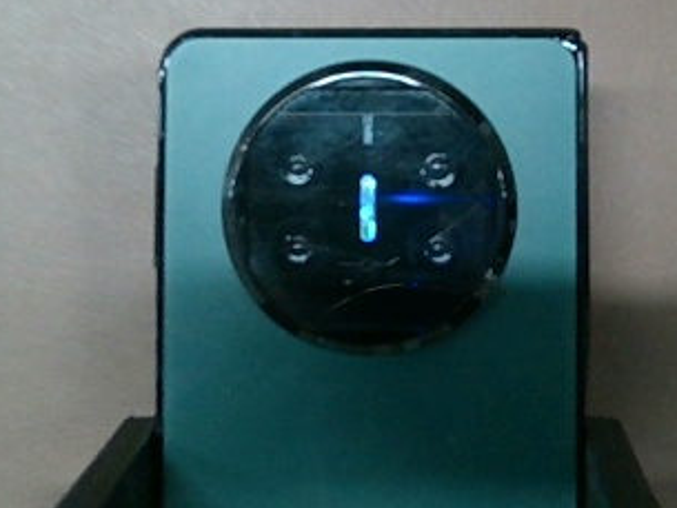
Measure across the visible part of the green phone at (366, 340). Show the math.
True span ≈ 6.8 cm
Endpoints: (158, 340), (584, 340)
Span in the image = 584 − 158 = 426 px
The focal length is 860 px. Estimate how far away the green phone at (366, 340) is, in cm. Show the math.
Depth = focal length × true span / span in the image = 860 × 6.8 / 426 = 13.7 cm
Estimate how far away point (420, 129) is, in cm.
13.3
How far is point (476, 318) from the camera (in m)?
0.135
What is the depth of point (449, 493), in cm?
13.5
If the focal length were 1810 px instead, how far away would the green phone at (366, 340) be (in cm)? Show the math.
Depth = focal length × true span / span in the image = 1810 × 6.8 / 426 = 28.9 cm
